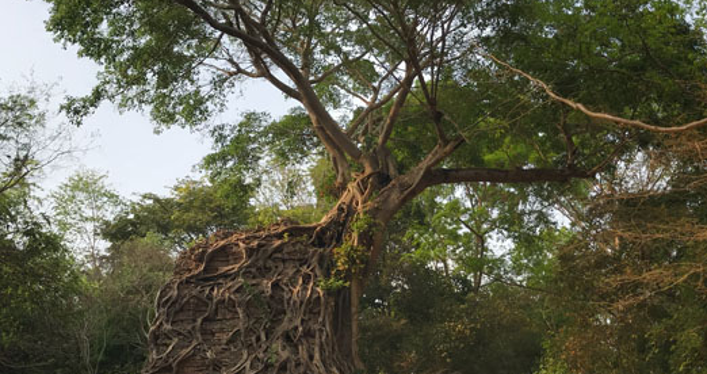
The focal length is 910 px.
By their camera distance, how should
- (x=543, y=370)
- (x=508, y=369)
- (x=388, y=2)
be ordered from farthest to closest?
(x=508, y=369), (x=543, y=370), (x=388, y=2)

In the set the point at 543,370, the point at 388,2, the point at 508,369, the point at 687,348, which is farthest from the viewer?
the point at 508,369

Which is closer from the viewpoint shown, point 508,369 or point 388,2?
point 388,2

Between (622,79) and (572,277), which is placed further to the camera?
(572,277)

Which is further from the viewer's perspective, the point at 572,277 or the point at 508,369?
the point at 508,369

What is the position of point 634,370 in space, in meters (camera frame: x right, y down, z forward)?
(5.20, 3.40, 17.03)

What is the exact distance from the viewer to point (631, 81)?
1254 centimetres

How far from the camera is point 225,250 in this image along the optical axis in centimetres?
1317

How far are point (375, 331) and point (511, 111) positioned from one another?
29.8 ft

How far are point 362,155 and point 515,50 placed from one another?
8.94 feet

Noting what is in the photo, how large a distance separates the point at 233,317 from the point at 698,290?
6402 mm

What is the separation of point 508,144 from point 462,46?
11.7 feet

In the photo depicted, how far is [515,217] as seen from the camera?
17.2 metres

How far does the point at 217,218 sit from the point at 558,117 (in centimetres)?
1570

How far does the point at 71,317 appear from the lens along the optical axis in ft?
58.8

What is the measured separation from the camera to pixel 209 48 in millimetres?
13947

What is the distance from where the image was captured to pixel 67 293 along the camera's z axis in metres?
16.6

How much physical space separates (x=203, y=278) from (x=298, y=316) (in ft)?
5.07

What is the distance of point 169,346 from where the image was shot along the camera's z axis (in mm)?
12266

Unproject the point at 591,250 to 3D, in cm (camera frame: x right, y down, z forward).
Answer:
(386, 103, 1500)

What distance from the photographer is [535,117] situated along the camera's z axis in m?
13.4

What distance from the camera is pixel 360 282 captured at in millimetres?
13328

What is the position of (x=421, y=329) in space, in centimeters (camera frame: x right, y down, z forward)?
(154, 323, 2053)
